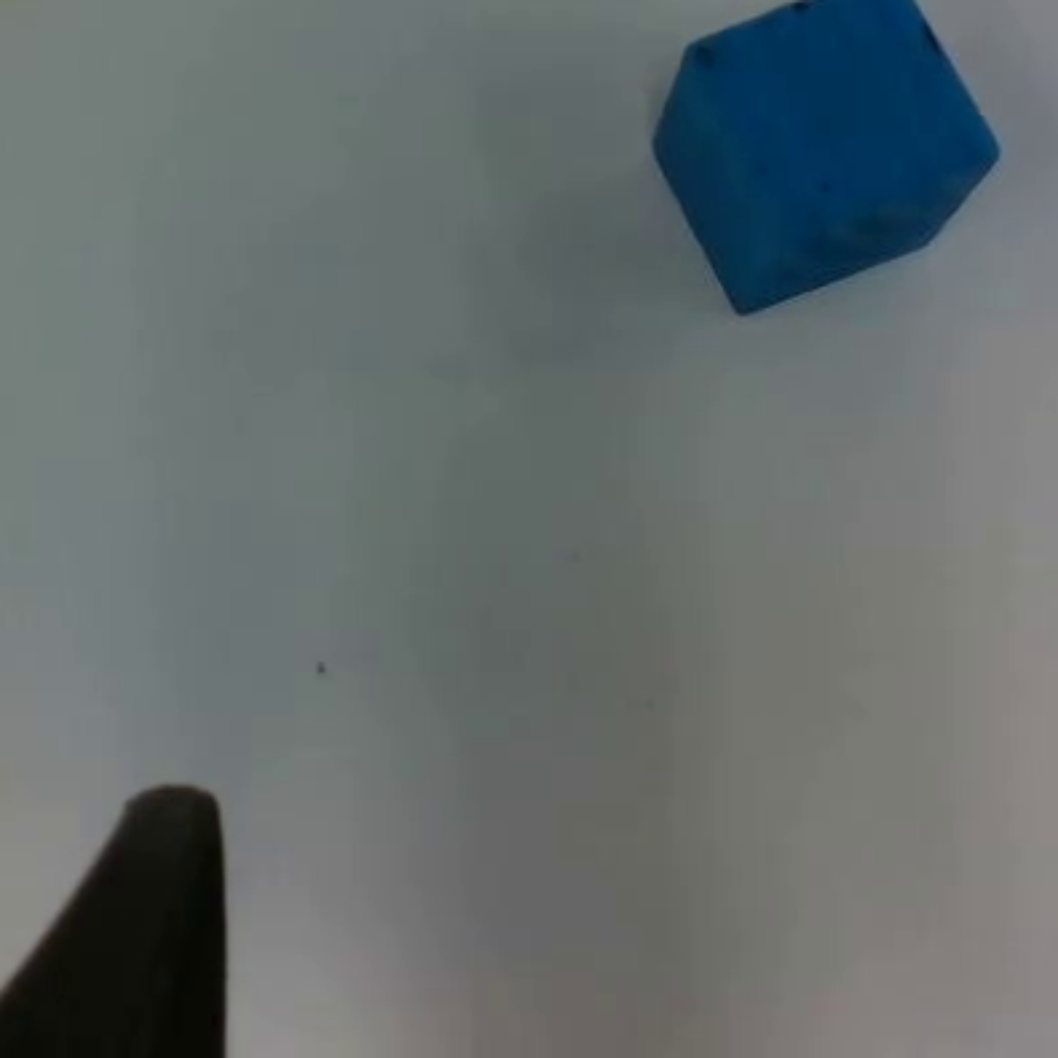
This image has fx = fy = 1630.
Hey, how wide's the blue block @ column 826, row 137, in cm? 6.8 cm
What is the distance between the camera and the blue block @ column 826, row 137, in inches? 13.6 in
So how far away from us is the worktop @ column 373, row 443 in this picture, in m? 0.387 m
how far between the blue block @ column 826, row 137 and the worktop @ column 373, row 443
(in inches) 4.7 in
